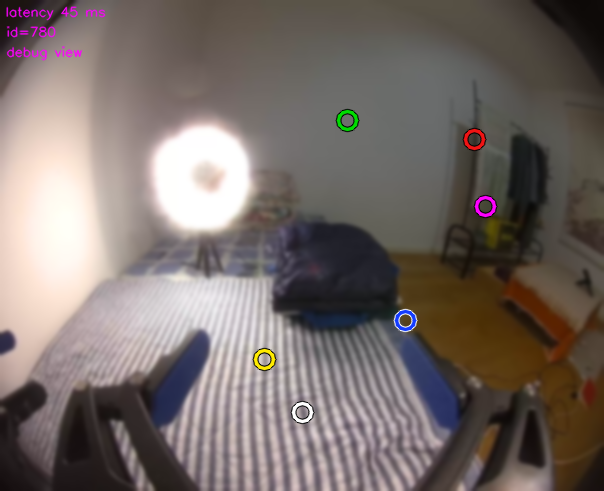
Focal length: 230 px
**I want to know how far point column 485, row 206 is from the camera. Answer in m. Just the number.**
1.5

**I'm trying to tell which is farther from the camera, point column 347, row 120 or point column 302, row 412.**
point column 347, row 120

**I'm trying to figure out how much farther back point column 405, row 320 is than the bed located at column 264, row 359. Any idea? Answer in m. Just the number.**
0.7

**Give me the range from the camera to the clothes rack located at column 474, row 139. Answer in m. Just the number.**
1.6

